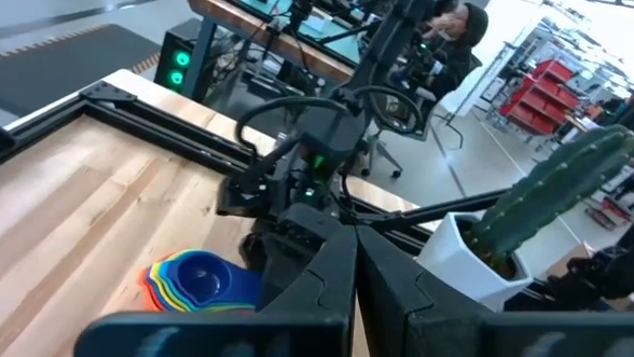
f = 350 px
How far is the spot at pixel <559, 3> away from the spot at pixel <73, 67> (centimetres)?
569.7 cm.
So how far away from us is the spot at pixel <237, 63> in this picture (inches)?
100.4 in.
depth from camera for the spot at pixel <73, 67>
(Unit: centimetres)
212.9 cm.
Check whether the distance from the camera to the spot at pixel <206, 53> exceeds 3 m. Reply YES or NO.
NO.
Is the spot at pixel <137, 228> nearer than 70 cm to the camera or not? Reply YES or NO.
YES.
